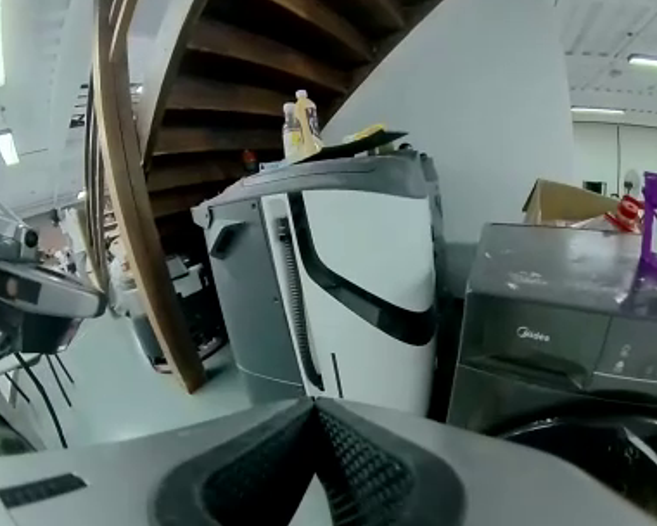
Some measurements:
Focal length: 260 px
Q1. Tell me the distance between the camera and the detergent drawer at pixel x=531, y=336. Measure in mm. Answer in JSON.
A1. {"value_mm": 316}

Q2. What is the distance between the camera and the spot at pixel x=502, y=244 (mm)? Answer in JSON.
A2. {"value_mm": 554}

Q3. 900 millimetres — is the spot at pixel x=502, y=217 closer than that to the camera? Answer in JSON.
A3. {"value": false}

Q4. Between the spot at pixel x=334, y=369 and the spot at pixel x=216, y=187, which is nearer the lens? Answer in JSON.
A4. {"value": "spot at pixel x=334, y=369"}

Q5. Check if the spot at pixel x=163, y=282 is closer to camera than the spot at pixel x=365, y=82. Answer in JSON.
A5. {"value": true}

Q6. How much distance lies between the spot at pixel x=502, y=244 and the detergent drawer at pixel x=531, y=336, point to point (mm)? Answer in JSON.
A6. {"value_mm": 302}

Q7. Estimate the distance between the camera and the spot at pixel x=222, y=236. Measure in mm. Answer in JSON.
A7. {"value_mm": 688}

